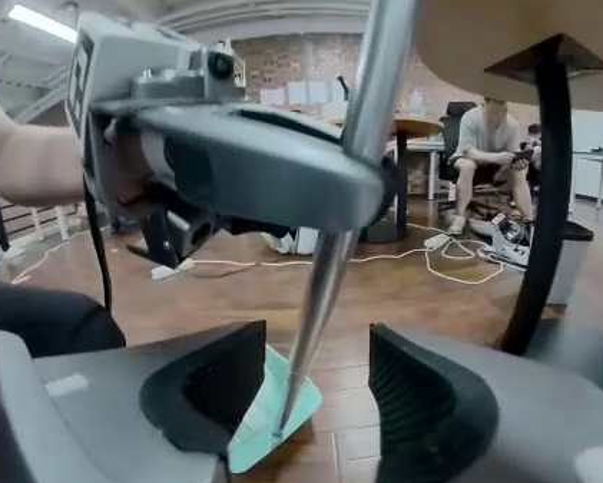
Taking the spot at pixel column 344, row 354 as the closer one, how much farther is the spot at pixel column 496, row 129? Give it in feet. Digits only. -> 1.4
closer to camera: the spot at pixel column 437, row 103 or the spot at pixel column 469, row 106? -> spot at pixel column 469, row 106
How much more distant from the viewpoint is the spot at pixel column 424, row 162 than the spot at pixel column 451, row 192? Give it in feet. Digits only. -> 1.5
